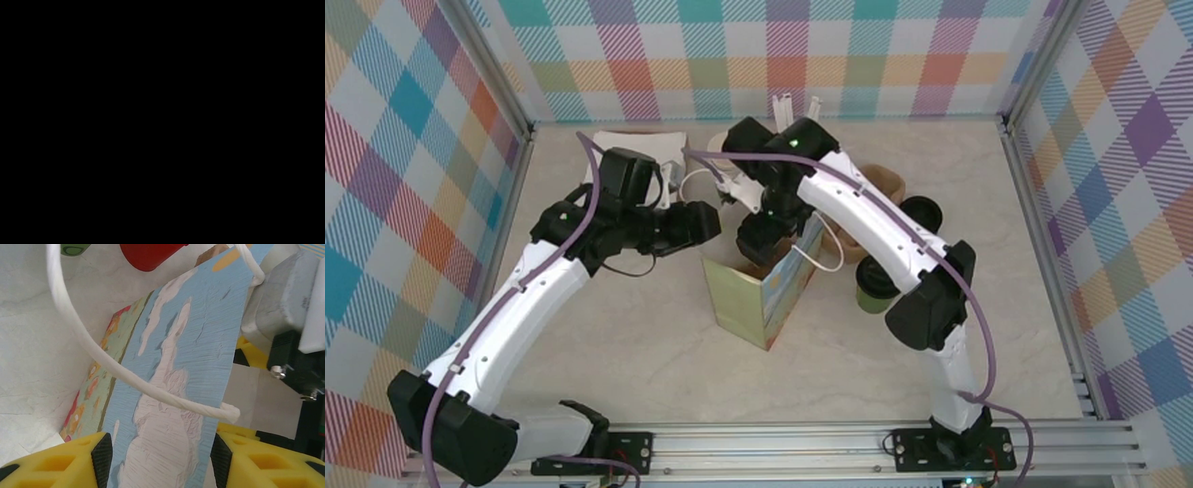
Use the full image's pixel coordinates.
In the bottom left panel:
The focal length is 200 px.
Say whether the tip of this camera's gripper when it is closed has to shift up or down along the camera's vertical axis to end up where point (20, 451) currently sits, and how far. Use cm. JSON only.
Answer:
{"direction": "down", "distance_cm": 7.6}

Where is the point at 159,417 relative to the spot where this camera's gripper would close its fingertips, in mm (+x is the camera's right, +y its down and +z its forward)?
(-1, -3, 32)

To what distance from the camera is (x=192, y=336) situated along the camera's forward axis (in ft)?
0.434

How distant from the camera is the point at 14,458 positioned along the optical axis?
0.253m

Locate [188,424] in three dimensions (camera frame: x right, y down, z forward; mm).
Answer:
(15, 30, 105)

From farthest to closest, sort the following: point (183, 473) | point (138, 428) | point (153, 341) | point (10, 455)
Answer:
point (10, 455) > point (153, 341) > point (138, 428) > point (183, 473)

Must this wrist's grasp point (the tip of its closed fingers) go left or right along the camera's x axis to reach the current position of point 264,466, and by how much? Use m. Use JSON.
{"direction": "right", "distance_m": 0.037}

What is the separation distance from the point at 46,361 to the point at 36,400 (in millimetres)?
55

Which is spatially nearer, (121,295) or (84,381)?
(84,381)

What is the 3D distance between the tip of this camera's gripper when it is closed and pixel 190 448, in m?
0.016

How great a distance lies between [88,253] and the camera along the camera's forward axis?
31.8cm

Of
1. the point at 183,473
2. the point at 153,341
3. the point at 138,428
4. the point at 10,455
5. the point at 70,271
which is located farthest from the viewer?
the point at 70,271

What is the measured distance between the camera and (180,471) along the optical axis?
98mm

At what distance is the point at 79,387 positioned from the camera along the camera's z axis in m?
0.305

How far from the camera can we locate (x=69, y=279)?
0.300m

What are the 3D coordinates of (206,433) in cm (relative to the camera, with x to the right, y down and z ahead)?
(2.2, 3.2, 9.5)

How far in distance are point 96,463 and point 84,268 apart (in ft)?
1.062

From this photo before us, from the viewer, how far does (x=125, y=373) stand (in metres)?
0.066

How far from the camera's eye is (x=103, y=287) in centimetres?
33.3

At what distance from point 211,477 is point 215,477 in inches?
17.63

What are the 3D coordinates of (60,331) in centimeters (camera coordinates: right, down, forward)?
(-14.6, -5.2, 29.0)

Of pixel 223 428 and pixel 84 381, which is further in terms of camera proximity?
pixel 84 381

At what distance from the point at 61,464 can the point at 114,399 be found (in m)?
0.119

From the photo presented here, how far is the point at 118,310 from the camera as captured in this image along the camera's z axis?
348 millimetres

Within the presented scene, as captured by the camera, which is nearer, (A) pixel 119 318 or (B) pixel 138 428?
(B) pixel 138 428

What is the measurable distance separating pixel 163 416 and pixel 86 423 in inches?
5.14

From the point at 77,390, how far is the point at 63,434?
65 millimetres
